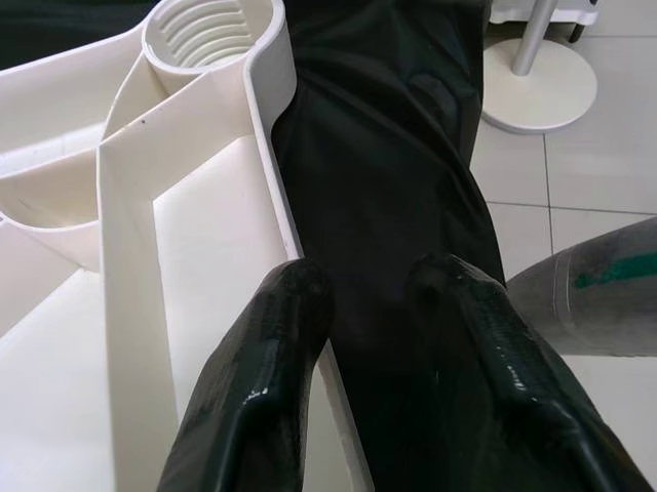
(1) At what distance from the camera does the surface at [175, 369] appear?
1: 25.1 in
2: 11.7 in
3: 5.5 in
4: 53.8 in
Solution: 3
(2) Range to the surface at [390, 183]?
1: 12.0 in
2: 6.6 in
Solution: 2
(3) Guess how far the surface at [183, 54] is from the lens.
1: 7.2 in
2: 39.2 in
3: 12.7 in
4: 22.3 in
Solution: 1
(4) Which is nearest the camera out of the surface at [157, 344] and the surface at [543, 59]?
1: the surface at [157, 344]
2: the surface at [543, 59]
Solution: 1
